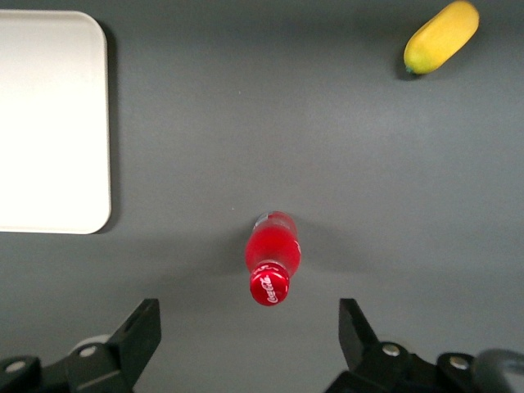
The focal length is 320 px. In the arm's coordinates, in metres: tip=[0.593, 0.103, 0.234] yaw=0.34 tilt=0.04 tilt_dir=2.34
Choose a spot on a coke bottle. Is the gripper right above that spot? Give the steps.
Coke bottle: at (272, 249)
Where the gripper would land: (255, 256)
Offset right in the image ≈ 0.012 m
Offset up in the image ≈ 0.001 m
Image right, in the arm's axes = (cos(yaw), sin(yaw)) = (cos(0.34), sin(0.34)) = (0.943, 0.333)
Image up, in the arm's axes = (-sin(yaw), cos(yaw)) = (-0.333, 0.943)
Move = offset right * image right + offset up * image up = 0.012 * (0.943, 0.333) + 0.001 * (-0.333, 0.943) = (0.011, 0.005) m
Target = tip + move = (0.593, 0.103) + (0.011, 0.005) = (0.604, 0.108) m
Distance to move = sqrt(0.011^2 + 0.005^2) = 0.012 m
Lined up (within 0.02 m)? 0.012 < 0.02, so yes
